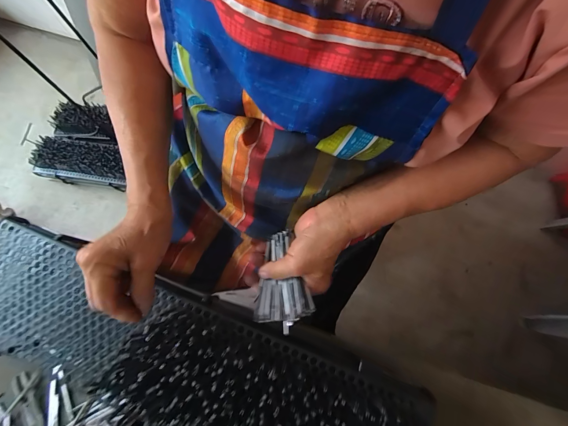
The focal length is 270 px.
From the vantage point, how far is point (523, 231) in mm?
925

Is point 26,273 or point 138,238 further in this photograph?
point 26,273

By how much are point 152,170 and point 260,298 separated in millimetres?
192

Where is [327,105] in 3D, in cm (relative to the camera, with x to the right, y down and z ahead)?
(2.7, -6.7, 16.7)

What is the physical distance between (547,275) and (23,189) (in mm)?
1872

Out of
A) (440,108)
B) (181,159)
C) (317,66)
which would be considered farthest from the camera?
(181,159)

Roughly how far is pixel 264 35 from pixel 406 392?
0.391 metres

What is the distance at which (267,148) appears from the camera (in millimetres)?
265

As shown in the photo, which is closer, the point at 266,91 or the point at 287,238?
the point at 266,91

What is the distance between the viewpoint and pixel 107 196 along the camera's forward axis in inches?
40.61

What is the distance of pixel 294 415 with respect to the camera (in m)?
0.276

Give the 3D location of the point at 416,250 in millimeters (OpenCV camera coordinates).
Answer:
(470, 133, 947)

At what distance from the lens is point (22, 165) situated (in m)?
1.035

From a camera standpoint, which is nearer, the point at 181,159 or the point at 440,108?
the point at 440,108

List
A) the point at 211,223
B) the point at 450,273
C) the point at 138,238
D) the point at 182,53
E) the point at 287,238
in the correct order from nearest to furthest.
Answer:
the point at 182,53 → the point at 138,238 → the point at 287,238 → the point at 211,223 → the point at 450,273

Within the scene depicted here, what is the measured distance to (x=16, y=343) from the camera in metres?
0.325

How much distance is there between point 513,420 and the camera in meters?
0.393

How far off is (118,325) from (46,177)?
39.62 inches

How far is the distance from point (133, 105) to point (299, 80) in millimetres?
223

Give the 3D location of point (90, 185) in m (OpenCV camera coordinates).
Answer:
(-0.739, -0.105, 1.017)

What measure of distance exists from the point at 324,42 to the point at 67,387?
548 mm

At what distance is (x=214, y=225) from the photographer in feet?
1.542

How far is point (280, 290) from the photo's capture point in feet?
1.036
